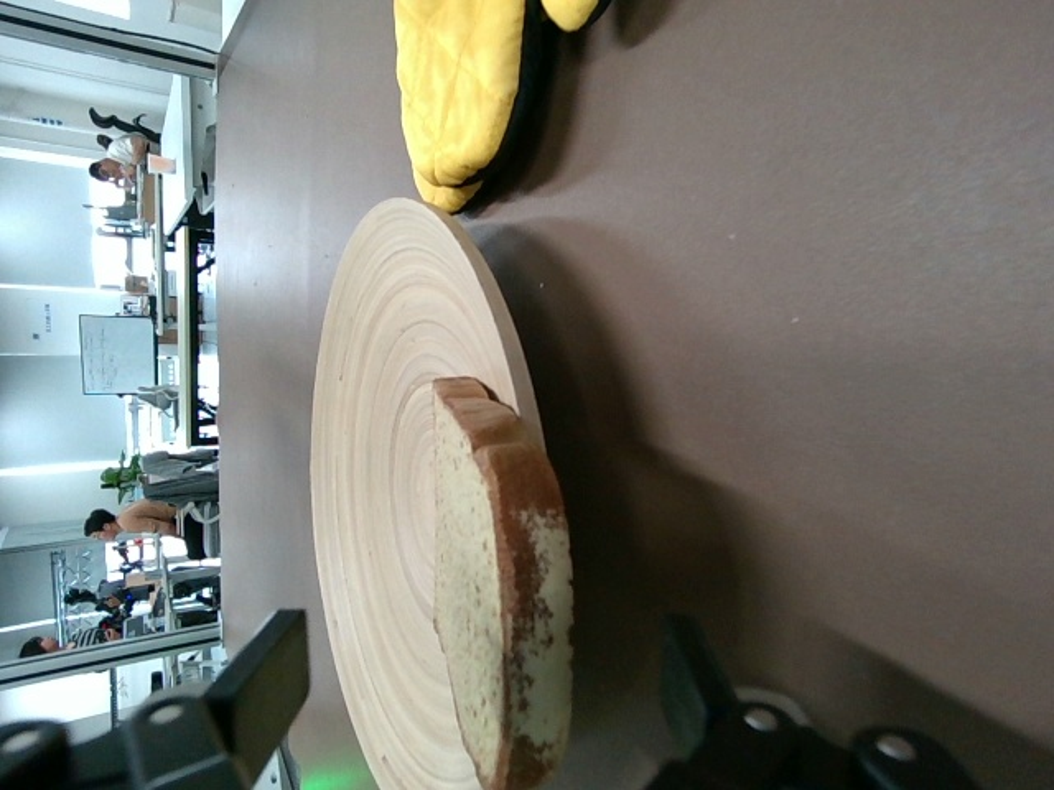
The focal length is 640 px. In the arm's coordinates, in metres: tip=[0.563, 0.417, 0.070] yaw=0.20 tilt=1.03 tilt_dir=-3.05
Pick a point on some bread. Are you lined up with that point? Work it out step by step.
Bread: at (503, 550)
Spot straight below the gripper: (489, 629)
Error right in the picture ≈ 0.009 m
Error up in the picture ≈ 0.023 m
Picture right, in the arm's axes = (cos(yaw), sin(yaw)) = (cos(0.20), sin(0.20)) = (0.980, 0.199)
Picture up, in the arm's axes = (-sin(yaw), cos(yaw)) = (-0.199, 0.980)
Move = error right × picture right + error up × picture up = 0.009 × (0.980, 0.199) + 0.023 × (-0.199, 0.980) = (0.004, 0.024) m
Goal = tip + move = (0.563, 0.417) + (0.004, 0.024) = (0.567, 0.441) m
Distance to move = √(0.004² + 0.024²) = 0.024 m
Lined up (within 0.02 m)? 0.024 ≥ 0.02, so no
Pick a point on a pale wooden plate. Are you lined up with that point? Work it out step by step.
Pale wooden plate: at (415, 313)
Spot straight below the gripper: (489, 629)
Error right in the picture ≈ -0.142 m
Error up in the picture ≈ 0.097 m
Picture right, in the arm's axes = (cos(yaw), sin(yaw)) = (cos(0.20), sin(0.20)) = (0.980, 0.199)
Picture up, in the arm's axes = (-sin(yaw), cos(yaw)) = (-0.199, 0.980)
Move = error right × picture right + error up × picture up = -0.142 × (0.980, 0.199) + 0.097 × (-0.199, 0.980) = (-0.158, 0.067) m
Goal = tip + move = (0.563, 0.417) + (-0.158, 0.067) = (0.405, 0.484) m
Distance to move = √((-0.158)² + 0.067²) = 0.172 m
Lined up (within 0.02 m)? 0.172 ≥ 0.02, so no
